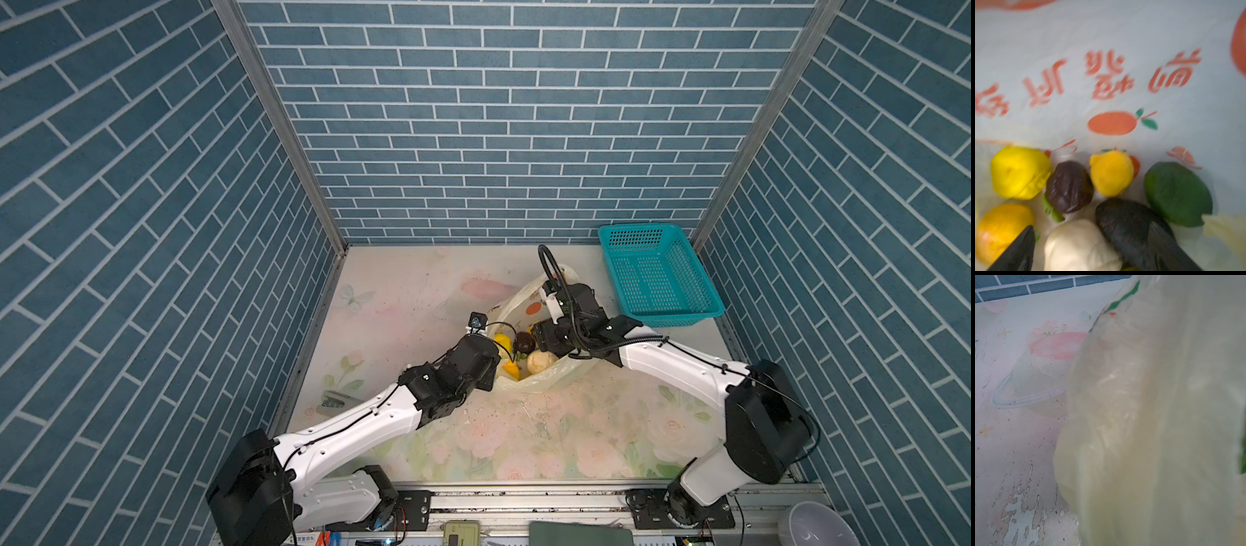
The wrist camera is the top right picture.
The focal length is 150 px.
Query: Tell me which way, left or right, the TCP should go for the fruit @ x=1020, y=172.
Result: left
Query: how far away is the fruit @ x=1020, y=172 from the camera in this shot
Use centimetres.
Result: 17.4 centimeters
